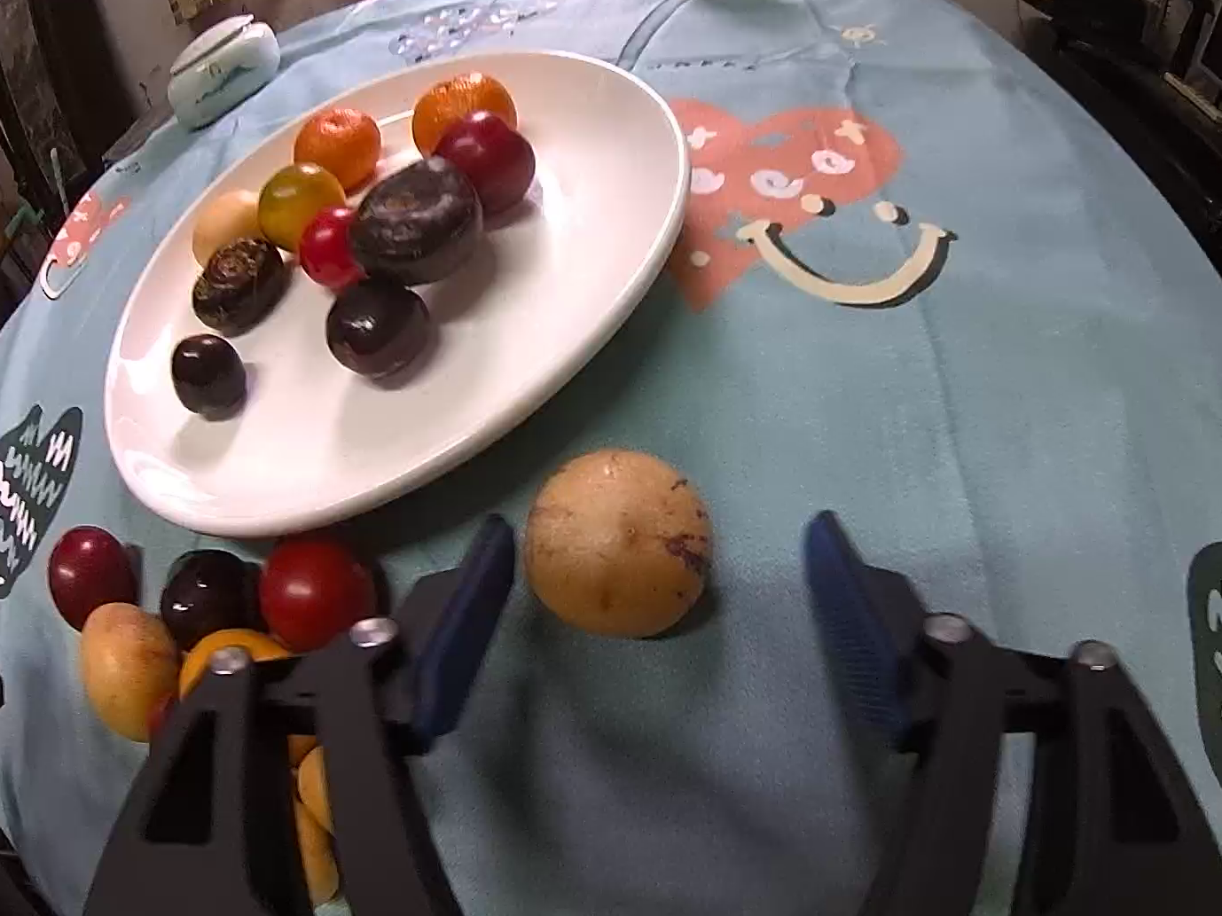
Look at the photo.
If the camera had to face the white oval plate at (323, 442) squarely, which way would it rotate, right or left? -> Left
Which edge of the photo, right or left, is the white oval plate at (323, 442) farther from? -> Right
